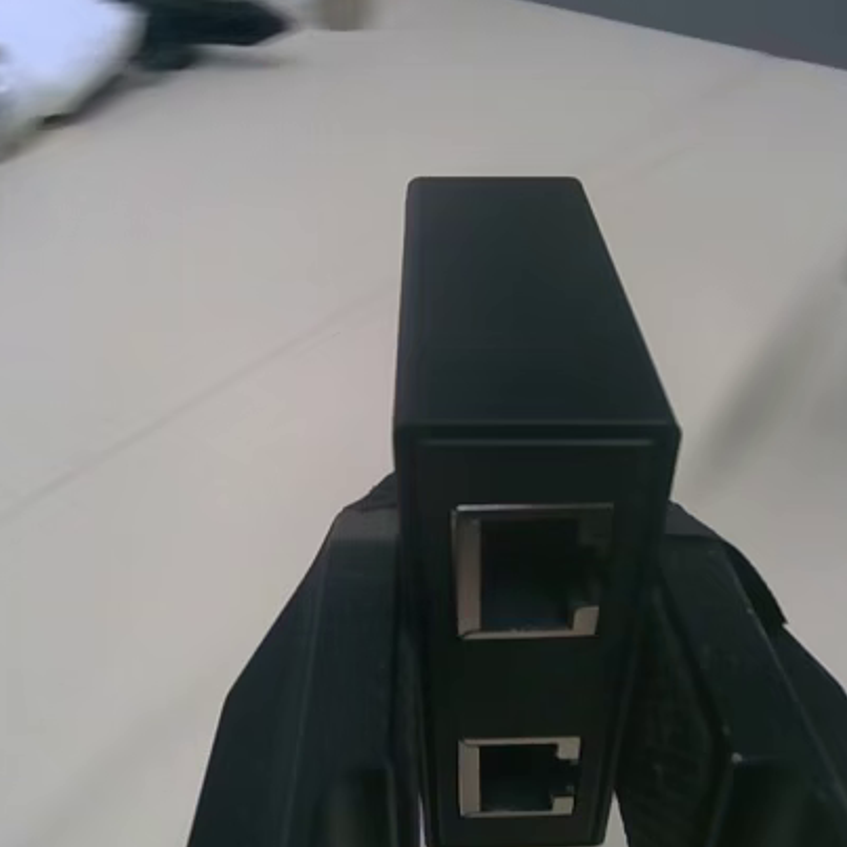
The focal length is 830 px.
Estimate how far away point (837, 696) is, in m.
0.06
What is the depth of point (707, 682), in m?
0.06
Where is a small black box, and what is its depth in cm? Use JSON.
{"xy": [536, 431], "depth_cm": 6.1}
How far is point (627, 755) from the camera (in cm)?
7.7
